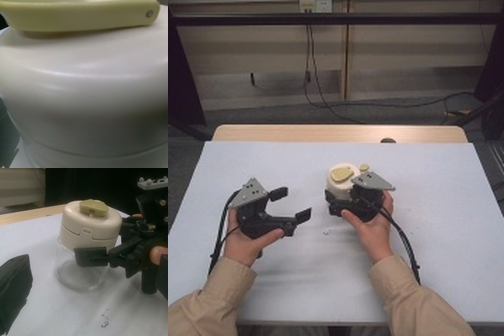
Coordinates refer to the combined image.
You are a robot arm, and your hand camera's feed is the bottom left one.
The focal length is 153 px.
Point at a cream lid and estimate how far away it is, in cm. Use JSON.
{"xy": [89, 220], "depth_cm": 17.1}
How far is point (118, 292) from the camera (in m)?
0.25
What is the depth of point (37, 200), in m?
1.80
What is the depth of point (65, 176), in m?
1.40
